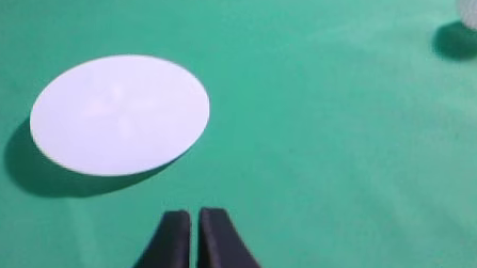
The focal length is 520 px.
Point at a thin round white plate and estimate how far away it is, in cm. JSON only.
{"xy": [118, 115], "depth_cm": 34.7}
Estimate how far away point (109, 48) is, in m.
0.426
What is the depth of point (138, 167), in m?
0.308
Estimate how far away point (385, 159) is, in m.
0.288
